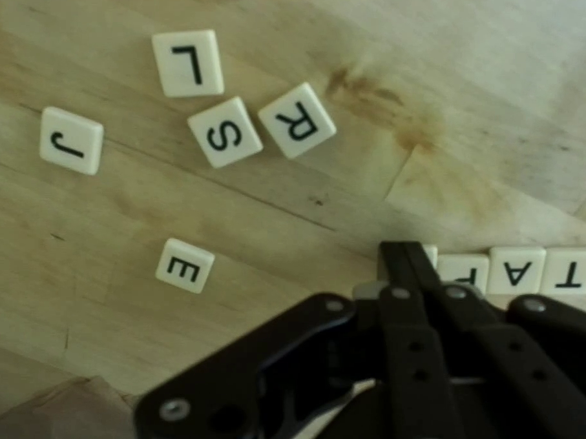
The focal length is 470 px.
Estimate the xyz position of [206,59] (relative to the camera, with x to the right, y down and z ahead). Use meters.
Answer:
(-0.026, -0.048, 0.144)

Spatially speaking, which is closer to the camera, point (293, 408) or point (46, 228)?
point (293, 408)

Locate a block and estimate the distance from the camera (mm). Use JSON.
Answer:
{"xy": [517, 272], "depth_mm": 169}

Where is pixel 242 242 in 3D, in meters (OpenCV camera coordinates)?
(-0.019, 0.009, 0.178)

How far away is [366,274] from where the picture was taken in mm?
179

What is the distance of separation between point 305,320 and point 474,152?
0.082 meters

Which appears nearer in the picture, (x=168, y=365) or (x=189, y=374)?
(x=189, y=374)

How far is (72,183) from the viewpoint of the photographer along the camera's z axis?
0.570 feet

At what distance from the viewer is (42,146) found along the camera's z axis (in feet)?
0.534

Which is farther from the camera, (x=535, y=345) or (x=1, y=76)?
(x=1, y=76)

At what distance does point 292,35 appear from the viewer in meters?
0.141

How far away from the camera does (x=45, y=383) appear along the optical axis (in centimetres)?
22.7

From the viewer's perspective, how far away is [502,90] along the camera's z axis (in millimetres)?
142

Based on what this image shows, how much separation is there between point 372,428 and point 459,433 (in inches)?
0.66

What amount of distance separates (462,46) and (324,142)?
0.050 m

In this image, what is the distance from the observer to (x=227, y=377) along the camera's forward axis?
0.308 feet

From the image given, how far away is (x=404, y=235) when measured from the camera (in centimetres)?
16.9

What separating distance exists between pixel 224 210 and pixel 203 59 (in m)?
0.053
